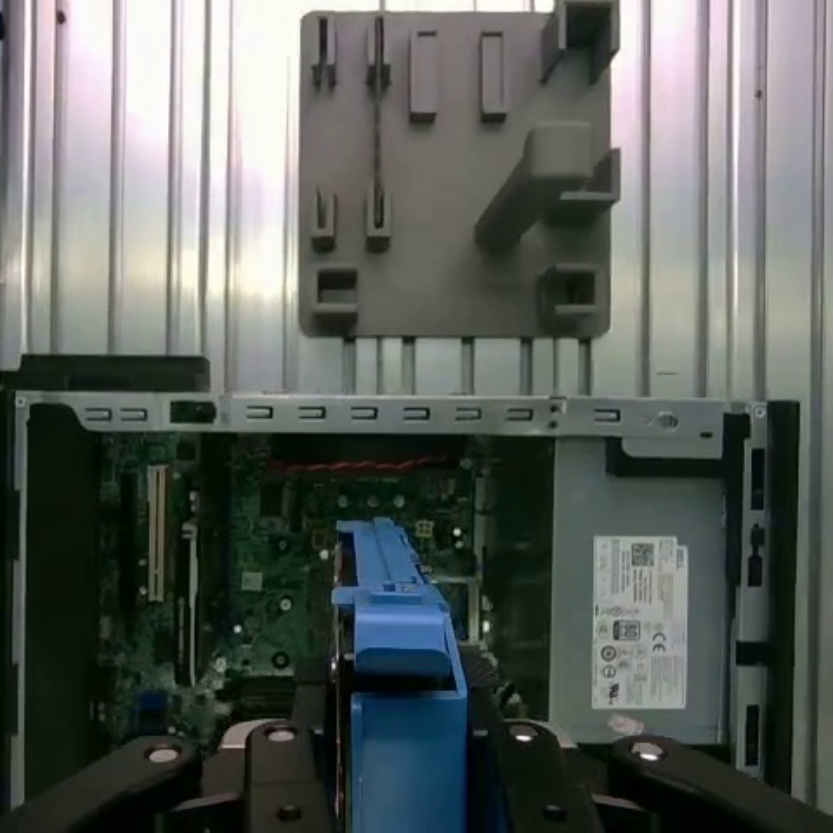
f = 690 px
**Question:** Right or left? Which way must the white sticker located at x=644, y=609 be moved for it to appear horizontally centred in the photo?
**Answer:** Left

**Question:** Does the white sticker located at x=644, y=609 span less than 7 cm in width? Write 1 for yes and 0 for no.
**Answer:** 1

